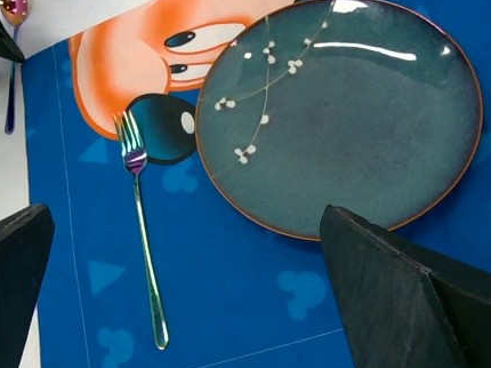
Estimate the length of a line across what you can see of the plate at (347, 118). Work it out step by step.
Physical span ≈ 21.1 cm
Edges: (195, 137), (480, 95)
Apparent span = √((480 - 195)² + (137 - 95)²) = 288 px
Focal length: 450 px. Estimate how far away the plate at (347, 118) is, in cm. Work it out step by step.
Distance from the camera = focal length × physical span / apparent span = 450 × 21.1 / 288 = 33.0 cm
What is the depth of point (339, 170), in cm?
34.4
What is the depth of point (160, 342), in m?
0.346
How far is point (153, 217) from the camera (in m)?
0.390
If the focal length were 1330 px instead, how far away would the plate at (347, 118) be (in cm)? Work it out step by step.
Distance from the camera = focal length × physical span / apparent span = 1330 × 21.1 / 288 = 97.4 cm
